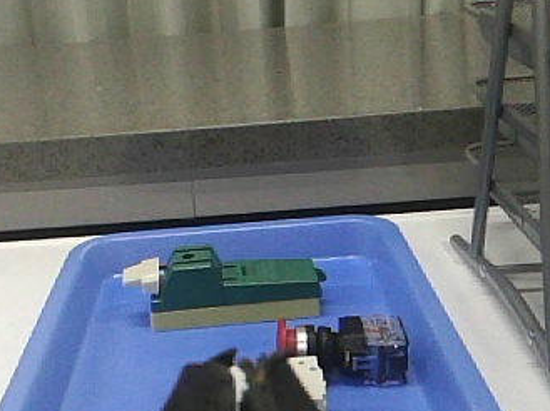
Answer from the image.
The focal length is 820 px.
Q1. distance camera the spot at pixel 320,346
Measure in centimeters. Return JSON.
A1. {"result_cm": 48.6}

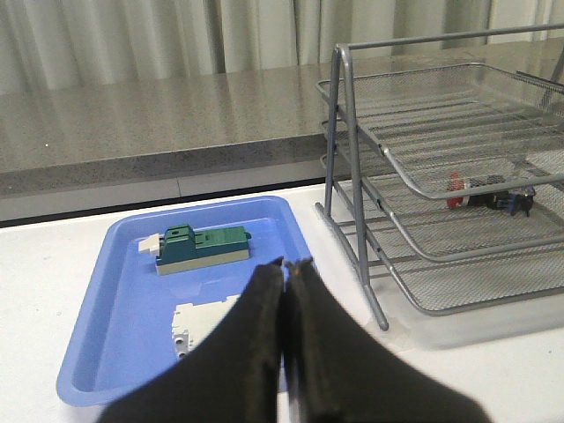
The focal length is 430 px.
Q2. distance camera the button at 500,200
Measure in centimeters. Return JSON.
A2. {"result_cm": 58.0}

